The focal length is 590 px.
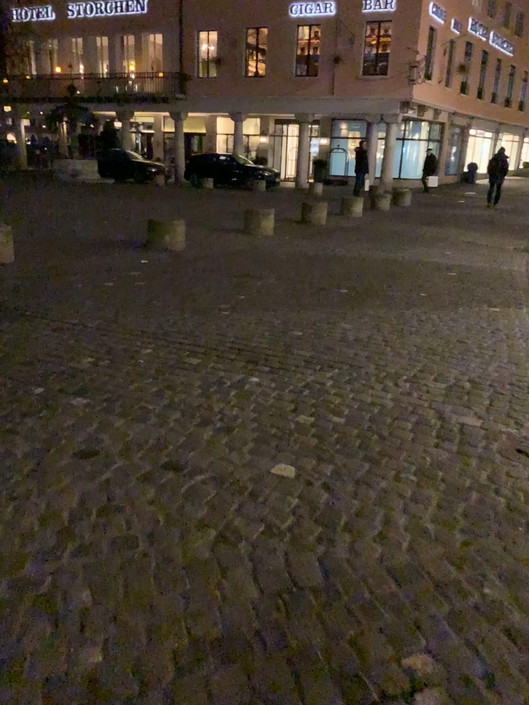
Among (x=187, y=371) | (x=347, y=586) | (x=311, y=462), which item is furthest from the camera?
(x=187, y=371)

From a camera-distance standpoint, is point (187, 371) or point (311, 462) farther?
point (187, 371)

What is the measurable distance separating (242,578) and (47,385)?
6.14ft

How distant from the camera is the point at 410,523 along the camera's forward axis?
2070 mm

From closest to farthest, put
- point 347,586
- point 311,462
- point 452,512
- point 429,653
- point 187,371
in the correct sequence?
1. point 429,653
2. point 347,586
3. point 452,512
4. point 311,462
5. point 187,371

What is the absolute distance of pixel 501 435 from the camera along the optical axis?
2.77m

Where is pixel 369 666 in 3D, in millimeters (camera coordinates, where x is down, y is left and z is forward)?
(818, -269, 1488)

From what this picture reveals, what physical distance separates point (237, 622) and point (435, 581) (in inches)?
24.7

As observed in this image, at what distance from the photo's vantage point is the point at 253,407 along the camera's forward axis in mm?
2988

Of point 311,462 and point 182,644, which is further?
point 311,462

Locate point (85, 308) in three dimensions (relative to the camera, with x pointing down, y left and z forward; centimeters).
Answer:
(-29, 143, 469)

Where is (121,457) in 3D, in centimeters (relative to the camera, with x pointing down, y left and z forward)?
(47, 60, 245)

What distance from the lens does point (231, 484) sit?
2.29 meters

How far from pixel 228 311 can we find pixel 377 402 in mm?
1921

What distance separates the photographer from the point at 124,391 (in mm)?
3133

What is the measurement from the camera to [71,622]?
1597 millimetres

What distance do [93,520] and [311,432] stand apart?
1.10 m

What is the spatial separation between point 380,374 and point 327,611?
201cm

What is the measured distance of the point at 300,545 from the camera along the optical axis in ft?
6.36

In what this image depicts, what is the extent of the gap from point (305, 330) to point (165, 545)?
259 centimetres

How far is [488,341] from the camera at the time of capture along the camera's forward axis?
4.21 metres

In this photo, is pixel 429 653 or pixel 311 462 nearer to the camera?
pixel 429 653

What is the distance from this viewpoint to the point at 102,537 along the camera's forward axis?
6.37 feet
